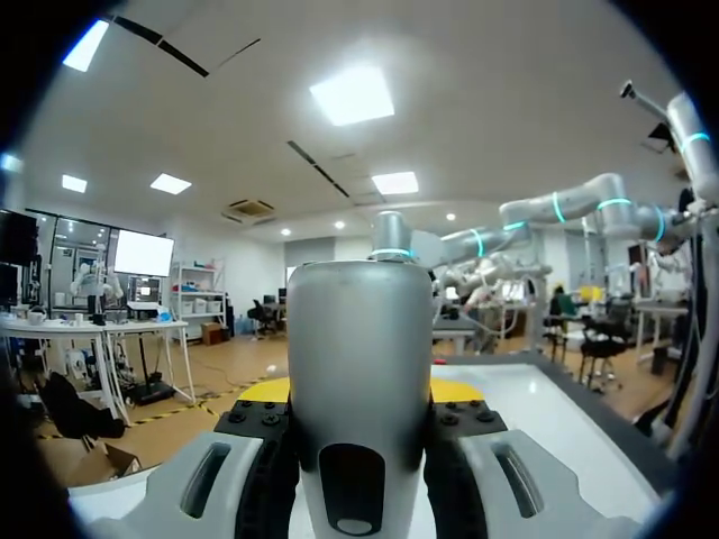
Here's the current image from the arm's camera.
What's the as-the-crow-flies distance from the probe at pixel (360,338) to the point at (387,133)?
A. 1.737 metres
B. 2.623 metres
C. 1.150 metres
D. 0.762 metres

B

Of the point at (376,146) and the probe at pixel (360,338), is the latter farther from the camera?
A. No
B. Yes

A

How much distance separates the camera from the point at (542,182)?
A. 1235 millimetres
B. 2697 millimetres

B

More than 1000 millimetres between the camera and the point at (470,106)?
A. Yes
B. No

A

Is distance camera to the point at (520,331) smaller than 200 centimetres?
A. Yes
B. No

B

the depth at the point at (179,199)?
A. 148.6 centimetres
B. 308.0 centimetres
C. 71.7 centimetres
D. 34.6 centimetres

B

